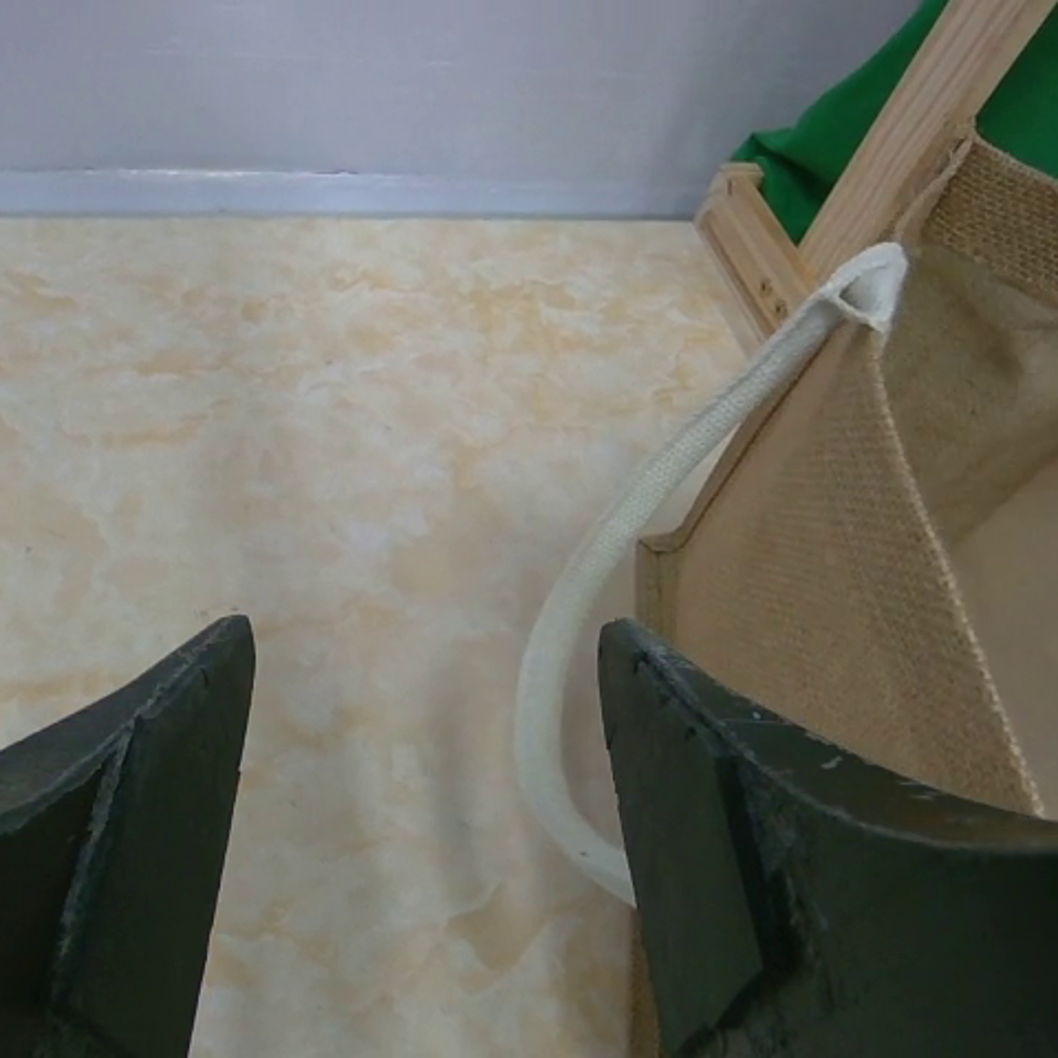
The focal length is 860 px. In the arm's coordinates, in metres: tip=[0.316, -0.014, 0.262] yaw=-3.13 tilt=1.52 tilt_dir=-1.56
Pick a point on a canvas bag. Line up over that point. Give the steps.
Canvas bag: pixel (887, 567)
Where the gripper would land: (351, 941)
Gap right in the image ≈ 0.108 m
Gap up in the image ≈ 0.037 m
Image right, in the arm's axes = (cos(yaw), sin(yaw)) = (cos(-3.13), sin(-3.13)) = (-1.000, -0.012)
Image up, in the arm's axes = (-sin(yaw), cos(yaw)) = (0.012, -1.000)
Move = gap right × image right + gap up × image up = 0.108 × (-1.000, -0.012) + 0.037 × (0.012, -1.000) = (-0.108, -0.038) m
Goal = tip + move = (0.316, -0.014) + (-0.108, -0.038) = (0.208, -0.052) m
Distance to move = √((-0.108)² + (-0.038)²) = 0.114 m
Lined up before the move (within 0.02 m)? 0.114 ≥ 0.02, so no
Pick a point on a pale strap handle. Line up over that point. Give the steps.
Pale strap handle: pixel (862, 292)
Where the gripper would land: (351, 941)
Gap right in the image ≈ 0.113 m
Gap up in the image ≈ 0.109 m
Image right, in the arm's axes = (cos(yaw), sin(yaw)) = (cos(-3.13), sin(-3.13)) = (-1.000, -0.012)
Image up, in the arm's axes = (-sin(yaw), cos(yaw)) = (0.012, -1.000)
Move = gap right × image right + gap up × image up = 0.113 × (-1.000, -0.012) + 0.109 × (0.012, -1.000) = (-0.112, -0.110) m
Goal = tip + move = (0.316, -0.014) + (-0.112, -0.110) = (0.204, -0.124) m
Distance to move = √((-0.112)² + (-0.110)²) = 0.157 m
Lined up before the move (within 0.02 m)? 0.157 ≥ 0.02, so no
